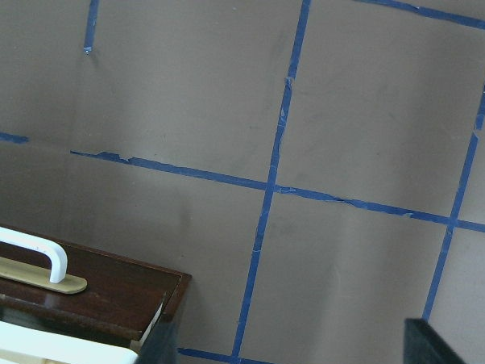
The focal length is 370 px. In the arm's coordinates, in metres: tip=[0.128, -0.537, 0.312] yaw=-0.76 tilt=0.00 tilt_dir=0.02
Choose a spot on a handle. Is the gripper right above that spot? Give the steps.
Handle: pixel (22, 240)
Going straight down, the gripper lands at: (269, 217)
Offset right in the image ≈ -0.210 m
Offset up in the image ≈ 0.010 m, ignoring height (the point only appears below the landing spot because of the viewpoint)
Image right, in the arm's axes = (cos(yaw), sin(yaw)) = (cos(-0.76), sin(-0.76)) = (0.725, -0.689)
Image up, in the arm's axes = (-sin(yaw), cos(yaw)) = (0.689, 0.725)
Move = offset right × image right + offset up × image up = -0.210 × (0.725, -0.689) + 0.010 × (0.689, 0.725) = (-0.145, 0.152) m
Target = tip + move = (0.128, -0.537) + (-0.145, 0.152) = (-0.017, -0.385) m
Distance to move = √((-0.145)² + 0.152²) = 0.210 m
Lined up (within 0.02 m)? 0.210 ≥ 0.02, so no
